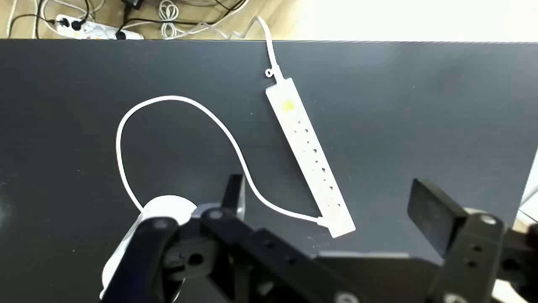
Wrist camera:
**Grasp planning: width of the long white plastic power strip? (Unit: inches) Answer in JSON.**
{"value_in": 2.0}

**How far away does the long white plastic power strip sit from the point where this was shot? (Unit: inches) Answer in JSON.**
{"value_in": 21.0}

